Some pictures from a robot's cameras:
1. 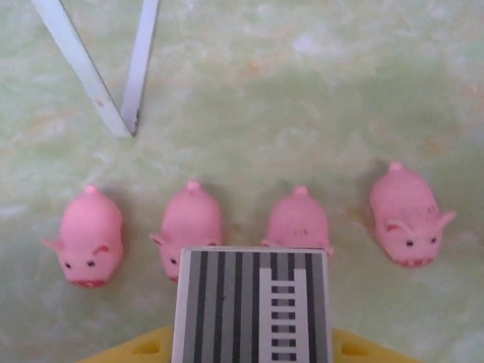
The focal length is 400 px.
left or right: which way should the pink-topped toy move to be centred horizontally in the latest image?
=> left
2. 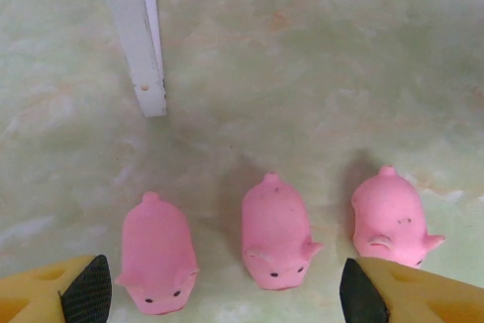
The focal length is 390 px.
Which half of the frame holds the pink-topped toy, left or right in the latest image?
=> left
